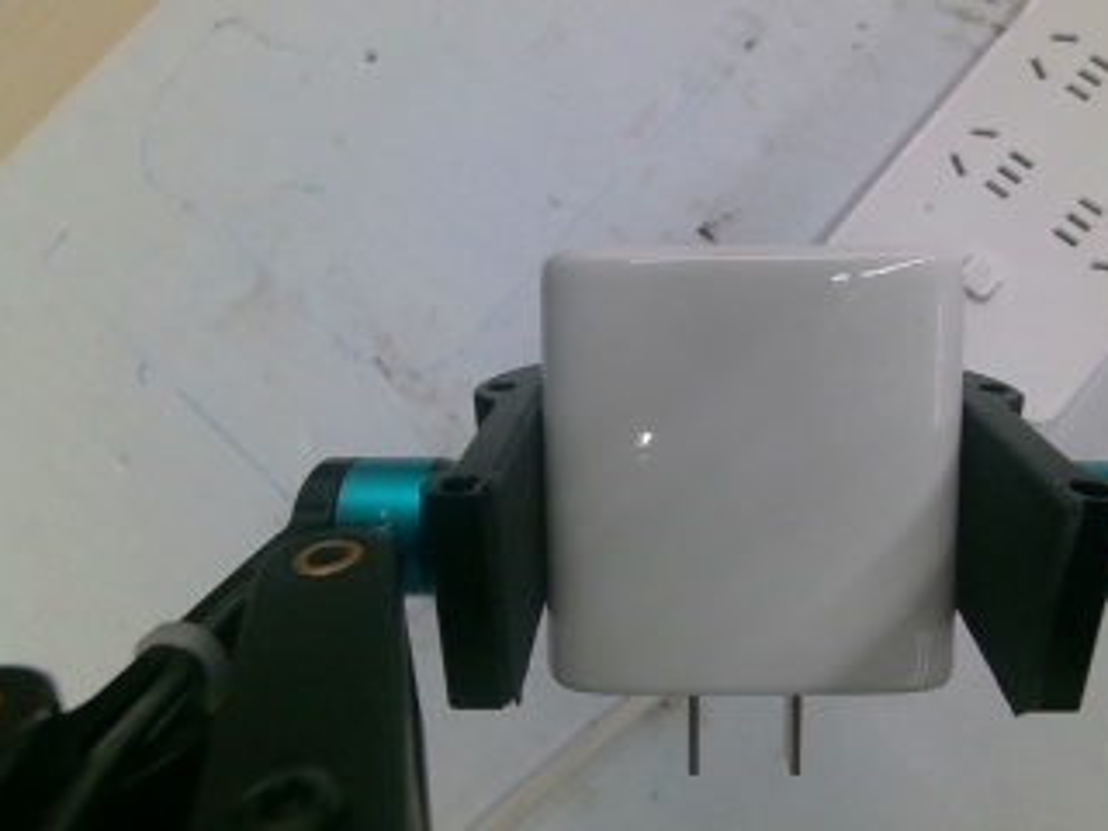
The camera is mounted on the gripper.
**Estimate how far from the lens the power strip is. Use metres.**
0.23

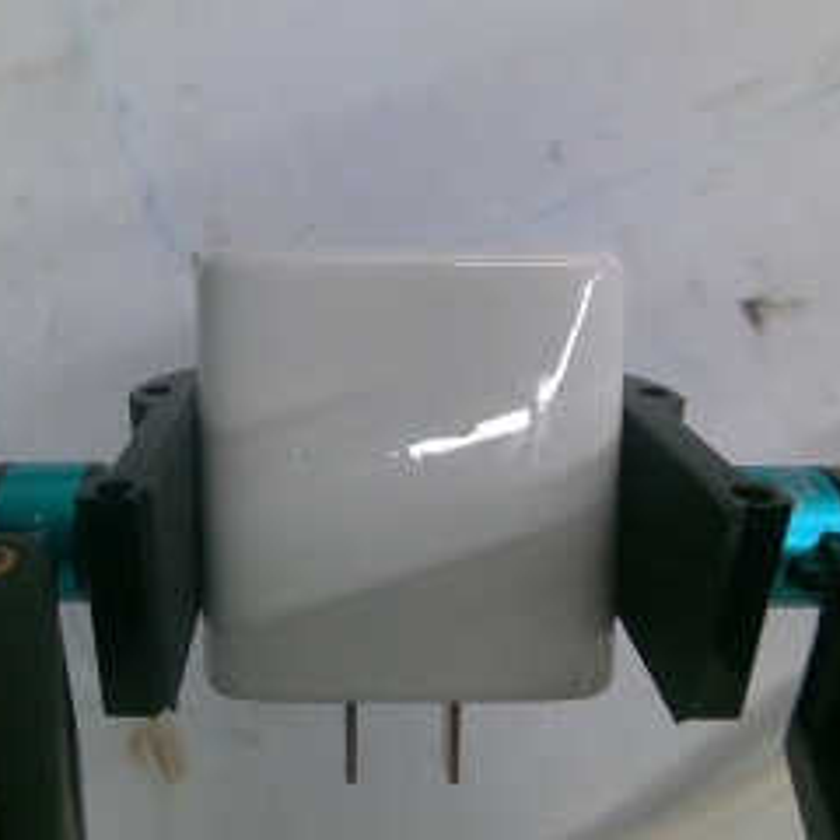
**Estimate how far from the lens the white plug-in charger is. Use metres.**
0.09

